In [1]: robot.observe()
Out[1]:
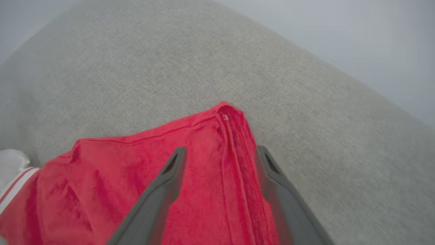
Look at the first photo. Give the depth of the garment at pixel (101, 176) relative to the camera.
Looks like 17.8cm.
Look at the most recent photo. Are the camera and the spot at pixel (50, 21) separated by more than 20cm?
yes
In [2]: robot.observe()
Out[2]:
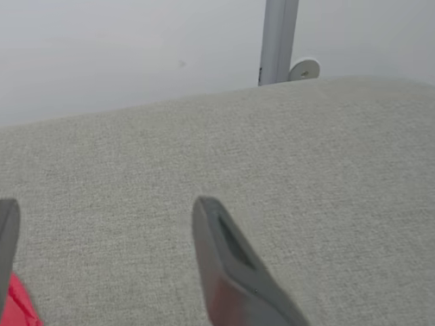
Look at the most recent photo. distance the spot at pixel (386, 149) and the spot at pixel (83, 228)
Somewhere around 23.3cm.
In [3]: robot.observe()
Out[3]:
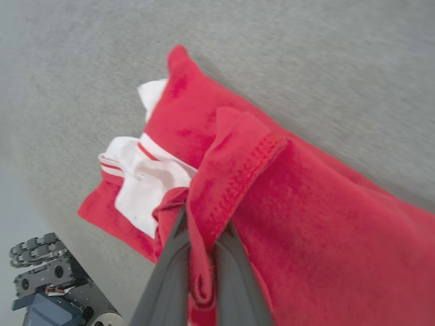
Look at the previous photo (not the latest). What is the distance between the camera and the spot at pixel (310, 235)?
Around 29.3cm.
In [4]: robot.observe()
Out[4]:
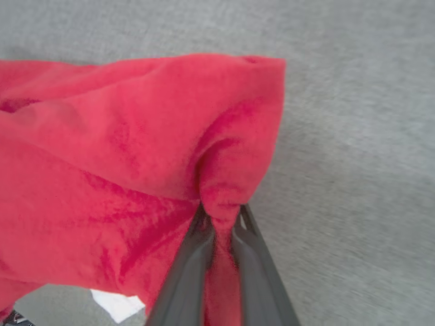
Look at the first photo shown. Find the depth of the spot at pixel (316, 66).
It's about 23.0cm away.
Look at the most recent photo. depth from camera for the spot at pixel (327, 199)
I'd say 12.0cm.
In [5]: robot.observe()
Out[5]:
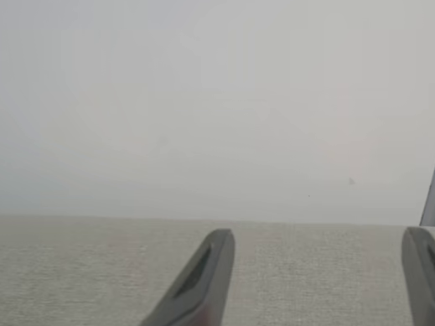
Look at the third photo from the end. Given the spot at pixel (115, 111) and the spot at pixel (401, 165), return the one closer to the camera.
The closer one is the spot at pixel (401, 165).
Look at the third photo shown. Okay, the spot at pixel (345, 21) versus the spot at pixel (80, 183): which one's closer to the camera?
I'd say the spot at pixel (345, 21).
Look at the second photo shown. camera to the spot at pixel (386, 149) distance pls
Looks like 36.4cm.
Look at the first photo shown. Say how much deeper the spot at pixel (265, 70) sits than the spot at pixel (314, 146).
Roughly 4.5cm farther from the camera.
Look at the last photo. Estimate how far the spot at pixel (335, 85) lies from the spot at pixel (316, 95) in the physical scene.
I'd say 2.4cm.
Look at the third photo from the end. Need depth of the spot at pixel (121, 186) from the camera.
Estimated at 17.7cm.
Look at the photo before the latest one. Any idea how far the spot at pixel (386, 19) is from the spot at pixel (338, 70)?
~3.7cm
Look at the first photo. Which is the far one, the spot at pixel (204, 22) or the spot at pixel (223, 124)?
The spot at pixel (204, 22), I'd say.
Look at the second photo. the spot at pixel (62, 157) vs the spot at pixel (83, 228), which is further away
I'd go with the spot at pixel (62, 157).
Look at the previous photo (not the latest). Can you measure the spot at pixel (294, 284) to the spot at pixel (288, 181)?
It's about 5.8cm.
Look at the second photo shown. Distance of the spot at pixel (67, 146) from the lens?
Maybe 35.2cm.
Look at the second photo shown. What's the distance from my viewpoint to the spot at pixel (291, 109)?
The depth is 40.4cm.
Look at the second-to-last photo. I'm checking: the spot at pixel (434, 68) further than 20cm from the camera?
no
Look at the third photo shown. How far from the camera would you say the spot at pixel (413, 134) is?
Approximately 14.8cm.
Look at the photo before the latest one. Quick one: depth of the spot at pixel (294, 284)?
About 12.5cm.
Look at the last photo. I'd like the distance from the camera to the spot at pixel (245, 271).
Roughly 33.6cm.
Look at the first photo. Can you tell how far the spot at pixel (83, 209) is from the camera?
17.7cm.
